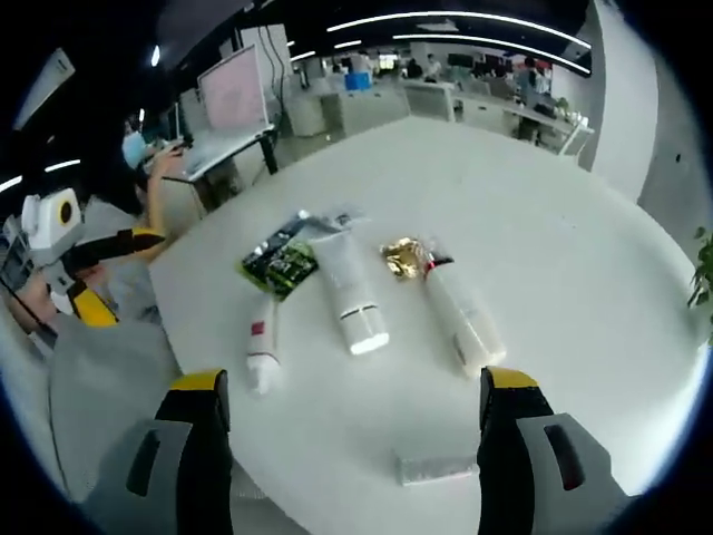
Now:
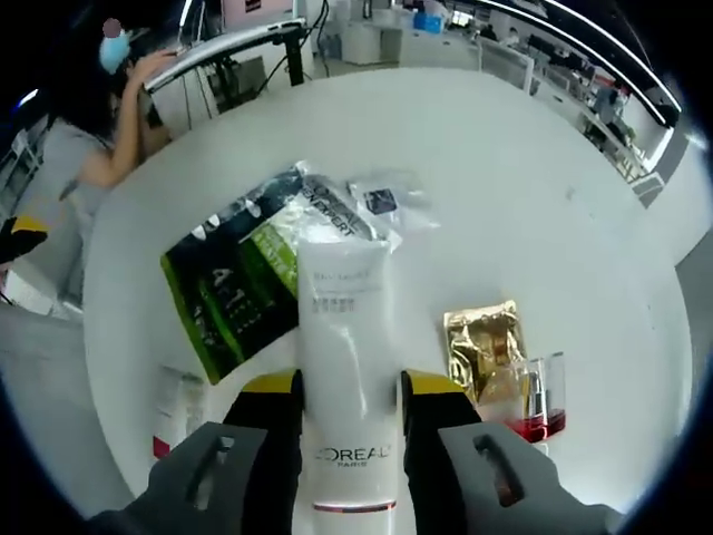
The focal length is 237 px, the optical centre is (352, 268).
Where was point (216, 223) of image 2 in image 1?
[266, 245]
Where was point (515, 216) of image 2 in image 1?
[416, 205]
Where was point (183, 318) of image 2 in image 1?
[258, 285]
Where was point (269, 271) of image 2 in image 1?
[300, 254]
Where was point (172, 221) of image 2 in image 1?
[233, 253]
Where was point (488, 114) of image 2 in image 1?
[403, 154]
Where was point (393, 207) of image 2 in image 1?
[350, 220]
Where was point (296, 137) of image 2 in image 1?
[292, 202]
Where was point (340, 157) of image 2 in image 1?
[319, 207]
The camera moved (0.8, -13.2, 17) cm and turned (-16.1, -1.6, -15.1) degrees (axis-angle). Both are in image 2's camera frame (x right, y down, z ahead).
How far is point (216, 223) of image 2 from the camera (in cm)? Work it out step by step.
Match in image 1: (266, 245)
Lens distortion: too large to triangulate
Depth ~ 16.6 cm
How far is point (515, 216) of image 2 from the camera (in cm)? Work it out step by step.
Match in image 1: (416, 205)
Lens distortion: too large to triangulate
Depth ~ 18.0 cm
